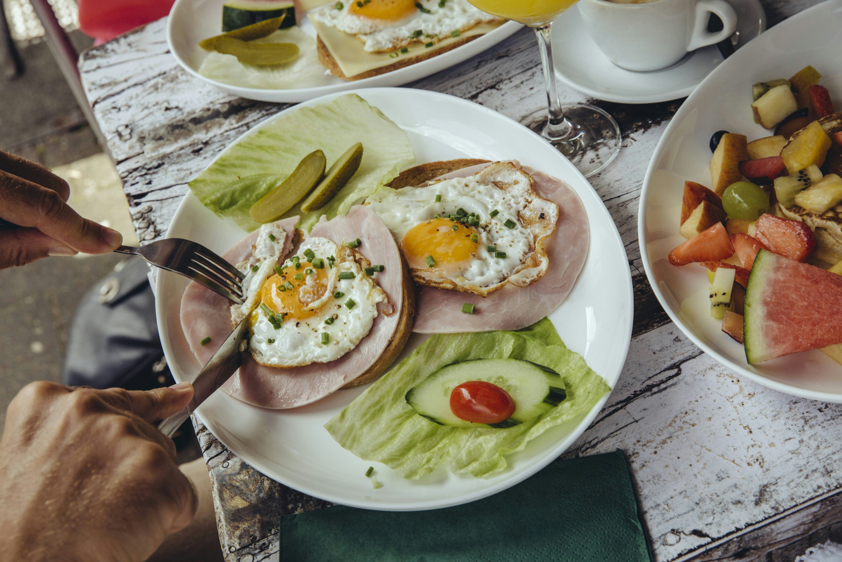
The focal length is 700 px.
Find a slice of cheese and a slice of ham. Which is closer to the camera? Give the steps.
Slice of cheese: at (370, 61), depth ≈ 54.4 cm
Slice of ham: at (312, 374), depth ≈ 41.1 cm
Compare the depths: 41.1 < 54.4
Closer: slice of ham
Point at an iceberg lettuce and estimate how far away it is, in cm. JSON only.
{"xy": [459, 447], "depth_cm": 36.9}
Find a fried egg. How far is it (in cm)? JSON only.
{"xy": [471, 229], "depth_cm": 43.5}
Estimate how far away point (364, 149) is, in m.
0.502
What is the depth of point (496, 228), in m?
0.439
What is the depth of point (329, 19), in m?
0.579
